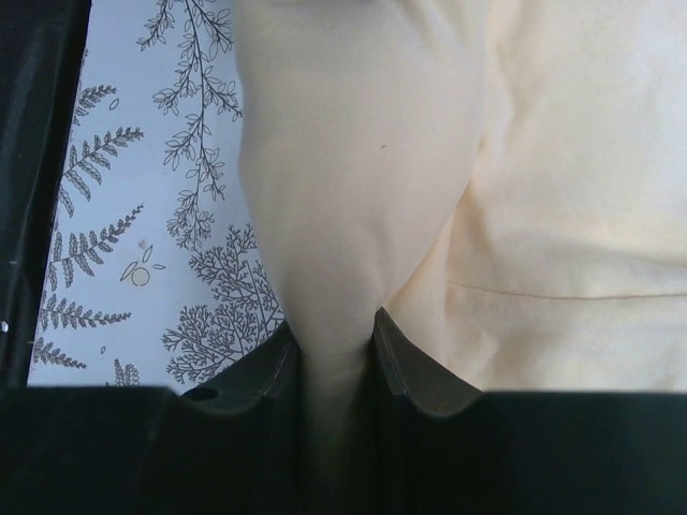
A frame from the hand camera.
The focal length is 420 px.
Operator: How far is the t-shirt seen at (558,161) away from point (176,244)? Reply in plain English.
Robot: Just about 15.0 cm.
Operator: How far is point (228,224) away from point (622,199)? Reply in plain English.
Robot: Just about 15.0 cm.
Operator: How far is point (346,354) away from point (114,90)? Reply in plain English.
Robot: Just about 13.7 cm.
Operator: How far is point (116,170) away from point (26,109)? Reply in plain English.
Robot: Just about 4.4 cm.
